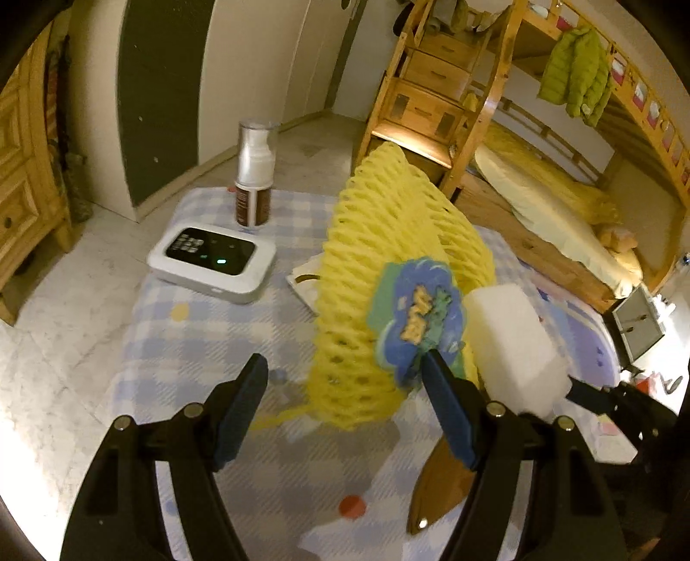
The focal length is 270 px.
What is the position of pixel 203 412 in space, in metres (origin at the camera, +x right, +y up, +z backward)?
(-0.044, -0.038, -0.069)

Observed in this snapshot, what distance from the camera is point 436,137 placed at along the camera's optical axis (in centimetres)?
125.5

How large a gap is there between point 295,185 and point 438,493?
46.50 inches

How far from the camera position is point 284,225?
0.242 m

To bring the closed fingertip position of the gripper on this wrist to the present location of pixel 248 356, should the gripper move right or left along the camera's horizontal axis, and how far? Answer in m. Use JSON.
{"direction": "left", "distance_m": 0.059}

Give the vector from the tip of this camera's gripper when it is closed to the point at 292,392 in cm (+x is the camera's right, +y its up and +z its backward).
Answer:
(-3.0, -2.5, -1.7)

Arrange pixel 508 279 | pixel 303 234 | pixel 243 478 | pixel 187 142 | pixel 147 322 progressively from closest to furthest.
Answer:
pixel 243 478 → pixel 147 322 → pixel 303 234 → pixel 508 279 → pixel 187 142

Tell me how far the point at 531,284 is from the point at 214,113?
1.217 metres

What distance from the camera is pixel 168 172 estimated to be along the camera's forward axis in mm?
776

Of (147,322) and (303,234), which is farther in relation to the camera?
(303,234)

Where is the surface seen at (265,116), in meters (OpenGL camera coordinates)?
(-0.444, 0.997, -1.226)

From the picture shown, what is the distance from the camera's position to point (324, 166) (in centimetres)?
128.9

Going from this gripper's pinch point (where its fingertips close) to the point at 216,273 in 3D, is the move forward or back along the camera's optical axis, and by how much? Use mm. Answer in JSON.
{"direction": "forward", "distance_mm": 38}

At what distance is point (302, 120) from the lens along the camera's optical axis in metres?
1.702

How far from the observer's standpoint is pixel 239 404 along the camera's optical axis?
0.268ft

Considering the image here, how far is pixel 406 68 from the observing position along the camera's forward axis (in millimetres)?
1248

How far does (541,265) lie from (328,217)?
4.784ft

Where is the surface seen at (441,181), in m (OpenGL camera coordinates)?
(0.494, 0.560, -1.200)

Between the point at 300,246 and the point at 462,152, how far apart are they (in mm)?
1106

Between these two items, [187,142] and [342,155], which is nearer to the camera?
[187,142]

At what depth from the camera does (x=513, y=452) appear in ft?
0.168

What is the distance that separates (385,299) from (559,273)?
164.2cm

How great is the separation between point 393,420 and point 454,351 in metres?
0.061

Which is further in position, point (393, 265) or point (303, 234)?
point (303, 234)

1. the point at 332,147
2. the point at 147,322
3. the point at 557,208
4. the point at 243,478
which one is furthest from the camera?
the point at 332,147

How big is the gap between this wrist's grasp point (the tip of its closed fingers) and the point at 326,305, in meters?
0.033

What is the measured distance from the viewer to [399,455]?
0.135m
